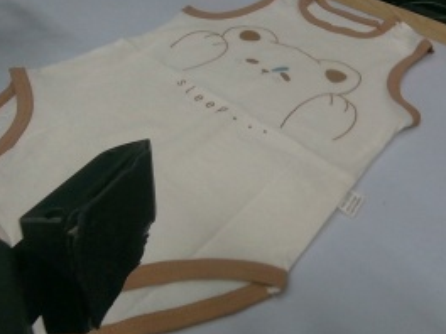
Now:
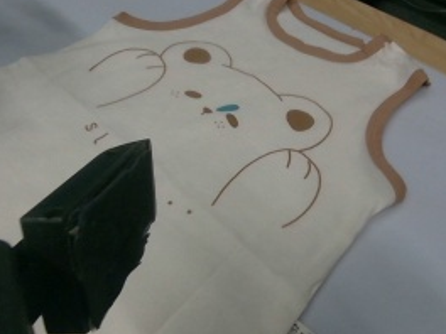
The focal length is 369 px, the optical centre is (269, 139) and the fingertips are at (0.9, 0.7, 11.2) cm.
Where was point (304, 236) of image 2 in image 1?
[349, 144]
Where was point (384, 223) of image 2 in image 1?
[406, 137]
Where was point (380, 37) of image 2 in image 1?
[392, 19]
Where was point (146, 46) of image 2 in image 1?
[210, 29]
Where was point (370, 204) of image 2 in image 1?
[394, 125]
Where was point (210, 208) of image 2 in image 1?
[280, 129]
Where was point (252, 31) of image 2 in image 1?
[289, 17]
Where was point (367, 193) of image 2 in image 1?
[391, 118]
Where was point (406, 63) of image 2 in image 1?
[413, 35]
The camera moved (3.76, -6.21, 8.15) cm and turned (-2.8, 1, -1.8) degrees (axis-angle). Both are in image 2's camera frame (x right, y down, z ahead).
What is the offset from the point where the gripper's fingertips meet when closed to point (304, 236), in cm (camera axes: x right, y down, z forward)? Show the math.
Same point in image 1: (349, 144)
Lens distortion: small
Without the rotation = (349, 144) rotated by (2.8, -1, 1.8) degrees = (342, 128)
Parallax in y = 128 - 236 = -108 px
Pixels from centre = 128 - 139 = -11 px
Depth = (focal length × move down - pixels from centre × move ahead) / parallax = (369 × (-6.21) - (-11) × 8.15) / (-108) = (-2291.49 - (-89.65)) / (-108) = -2201.84 / (-108) = 20.4 cm
Right of the camera = (x - centre x) × depth / focal length = (304 - 269) × 20.4 / 369 = 1.9 cm
Down from the camera = (y - centre y) × depth / focal length = (236 - 139) × 20.4 / 369 = 5.4 cm
Offset = (right, down, depth) - fingertips = (1.9, 5.4, 20.4) - (0.9, 0.7, 11.2) = (1.0, 4.7, 9.2) cm
Is that point where the fingertips would close? no
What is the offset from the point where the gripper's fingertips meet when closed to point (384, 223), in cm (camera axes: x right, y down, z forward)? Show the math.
Same point in image 1: (406, 137)
Lens distortion: small
Without the rotation = (406, 137) rotated by (2.8, -1, 1.8) degrees = (399, 123)
Parallax in y = 123 - 223 = -100 px
Pixels from centre = 123 - 139 = -16 px
Depth = (focal length × move down - pixels from centre × move ahead) / parallax = (369 × (-6.21) - (-16) × 8.15) / (-100) = (-2291.49 - (-130.4)) / (-100) = -2161.09 / (-100) = 21.6 cm
Right of the camera = (x - centre x) × depth / focal length = (384 - 269) × 21.6 / 369 = 6.7 cm
Down from the camera = (y - centre y) × depth / focal length = (223 - 139) × 21.6 / 369 = 4.9 cm
Offset = (right, down, depth) - fingertips = (6.7, 4.9, 21.6) - (0.9, 0.7, 11.2) = (5.8, 4.2, 10.4) cm
Is that point where the fingertips would close? no
